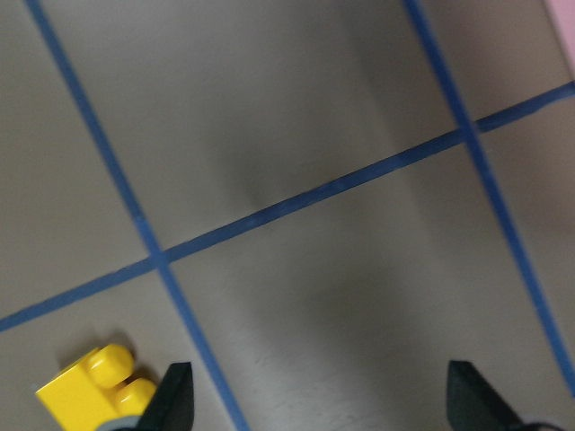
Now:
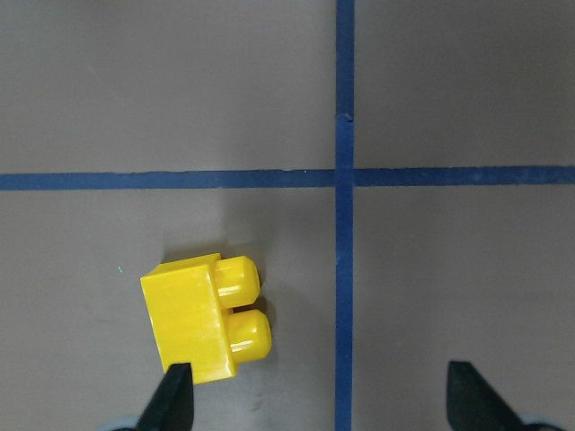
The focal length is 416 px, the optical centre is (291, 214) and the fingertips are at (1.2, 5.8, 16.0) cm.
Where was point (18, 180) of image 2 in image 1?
out of view
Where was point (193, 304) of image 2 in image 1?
[81, 396]
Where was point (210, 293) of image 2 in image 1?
[88, 384]
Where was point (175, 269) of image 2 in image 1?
[58, 374]
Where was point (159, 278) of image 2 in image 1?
[49, 387]
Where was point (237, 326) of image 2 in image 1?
[122, 398]
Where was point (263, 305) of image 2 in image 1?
[144, 370]
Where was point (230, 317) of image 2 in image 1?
[118, 392]
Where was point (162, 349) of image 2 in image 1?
[73, 430]
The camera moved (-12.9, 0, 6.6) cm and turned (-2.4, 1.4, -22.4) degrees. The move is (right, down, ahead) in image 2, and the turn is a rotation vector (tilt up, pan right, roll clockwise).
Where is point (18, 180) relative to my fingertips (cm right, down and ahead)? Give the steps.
Match in image 1: out of view, so can't triangulate
Depth ≈ 22.7 cm
Right of the camera = (x − centre x) × depth / focal length = (18 − 291) × 22.7 / 416 = -14.9 cm
Down from the camera = (y − centre y) × depth / focal length = (180 − 214) × 22.7 / 416 = -1.9 cm
From the fingertips = (right, down, depth) − fingertips = (-14.9, -1.9, 22.7) − (1.2, 5.8, 16.0) = (-16.1, -7.7, 6.7) cm
Is that point where the fingertips would close? no
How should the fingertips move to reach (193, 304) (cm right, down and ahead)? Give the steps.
Match in image 1: (81, 396)
Lens distortion: small
With the camera's turn undone = (81, 396) rotated by (2.4, -1.4, 22.4) degrees = (21, 283)
Disparity in x = 21 − 193 = -172 px
Pixels from centre = 21 − 291 = -270 px
Depth = (focal length × move right − pixels from centre × move ahead) / disparity = (416 × (-12.9) − (-270) × 6.6) / (-172) = (-5366.4 − (-1782)) / (-172) = -3584.4 / (-172) = 20.8 cm
Right of the camera = (x − centre x) × depth / focal length = (193 − 291) × 20.8 / 416 = -4.9 cm
Down from the camera = (y − centre y) × depth / focal length = (304 − 214) × 20.8 / 416 = 4.5 cm
From the fingertips = (right, down, depth) − fingertips = (-4.9, 4.5, 20.8) − (1.2, 5.8, 16.0) = (-6.1, -1.3, 4.8) cm
Is that point where the fingertips would close? no
